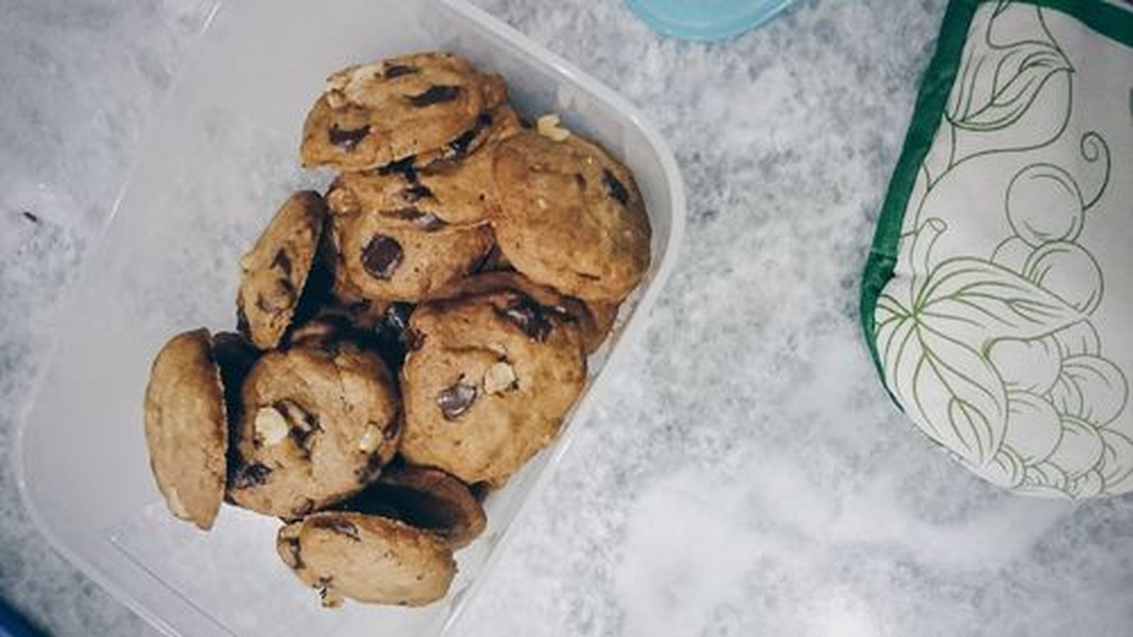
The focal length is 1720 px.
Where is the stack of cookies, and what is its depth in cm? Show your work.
Pixel: (399, 329)
Edges: (277, 547), (549, 116)
Size in pixels = √((549 − 277)² + (547 − 116)²) = 510 px
Real size ≈ 15.3 cm
Depth = focal length × real size / size in pixels = 1720 × 15.3 / 510 = 51.6 cm
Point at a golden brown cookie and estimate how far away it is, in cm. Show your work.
Pixel: (186, 427)
Edges: (182, 334), (198, 527)
Size in pixels = √((198 − 182)² + (527 − 334)²) = 194 px
Real size ≈ 5.7 cm
Depth = focal length × real size / size in pixels = 1720 × 5.7 / 194 = 50.5 cm
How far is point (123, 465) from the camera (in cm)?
56.6
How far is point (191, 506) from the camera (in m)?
0.514
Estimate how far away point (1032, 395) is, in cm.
54.7
